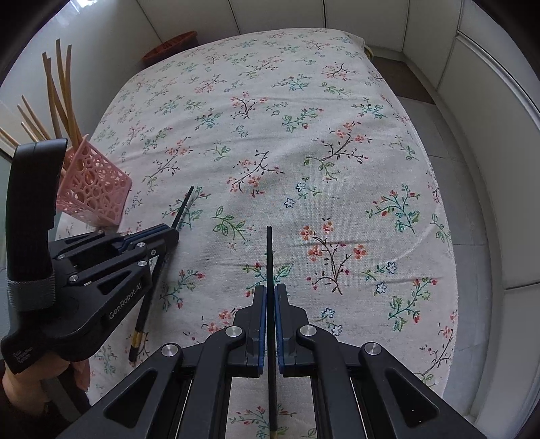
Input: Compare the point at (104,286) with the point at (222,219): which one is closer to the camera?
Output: point at (104,286)
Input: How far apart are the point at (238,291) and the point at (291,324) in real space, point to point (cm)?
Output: 9.0
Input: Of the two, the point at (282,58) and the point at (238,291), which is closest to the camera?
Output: point at (238,291)
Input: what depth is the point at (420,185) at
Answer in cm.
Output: 15.5
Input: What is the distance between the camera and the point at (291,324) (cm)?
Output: 7.8
